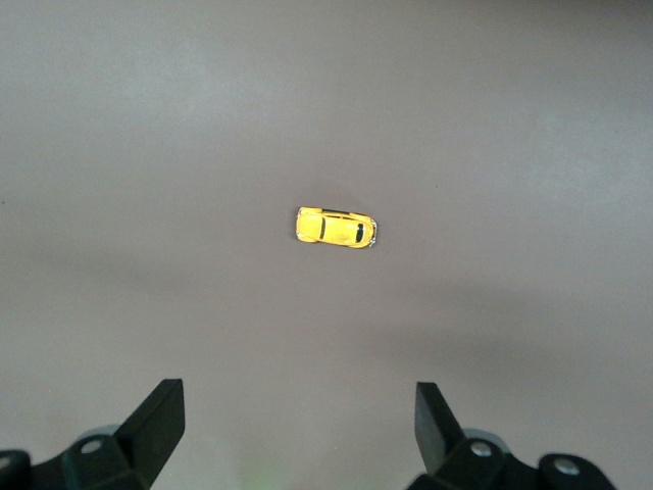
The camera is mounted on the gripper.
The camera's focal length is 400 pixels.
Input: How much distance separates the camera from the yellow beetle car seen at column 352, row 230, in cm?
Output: 52.5 cm.
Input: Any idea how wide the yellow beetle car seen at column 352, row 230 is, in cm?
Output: 4.4 cm.
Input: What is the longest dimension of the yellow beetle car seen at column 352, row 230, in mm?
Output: 109 mm.
